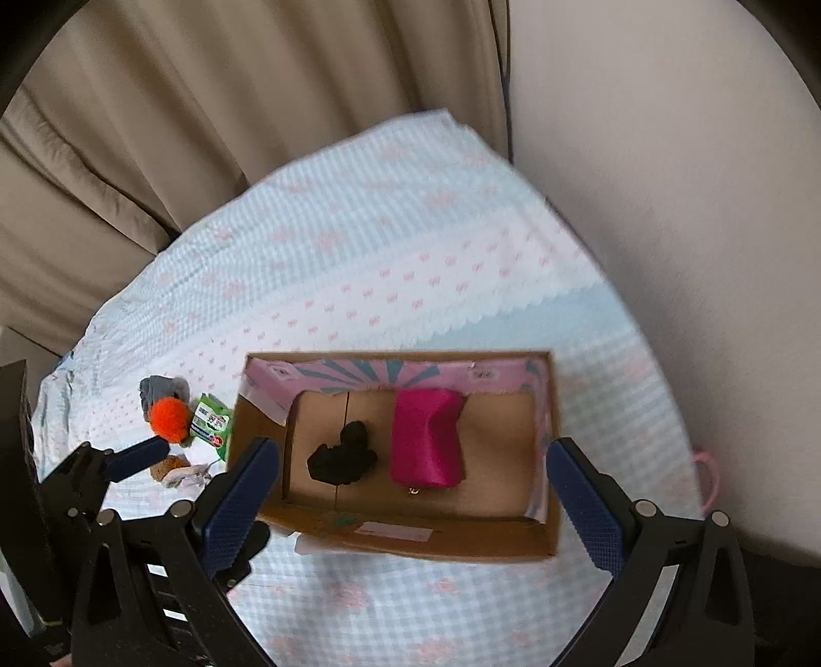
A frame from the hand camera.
The magenta pouch at (x=426, y=452) is approximately 68 millimetres in width.
When the cardboard box and the orange pompom at (x=169, y=417) are compared by distance to the camera, the closer is the cardboard box.
In this image, the depth of the green packet is roughly 388 millimetres.
